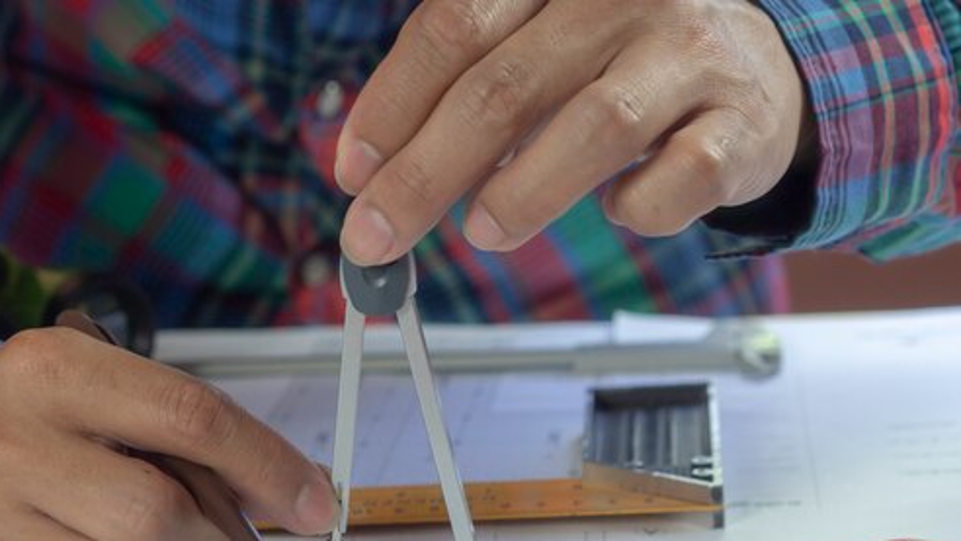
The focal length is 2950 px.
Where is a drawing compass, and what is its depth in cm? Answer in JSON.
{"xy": [403, 307], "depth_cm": 89.7}
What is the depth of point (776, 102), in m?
0.95
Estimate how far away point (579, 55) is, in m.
0.90
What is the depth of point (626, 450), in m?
1.05
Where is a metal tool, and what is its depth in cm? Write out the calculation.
Location: (584, 358)
Endpoints: (163, 358), (778, 352)
Apparent size = sqrt((778 - 163)**2 + (358 - 352)**2) = 615 px
Real size ~ 24.8 cm
Distance = focal length * real size / apparent size = 2950 * 24.8 / 615 = 119.0 cm
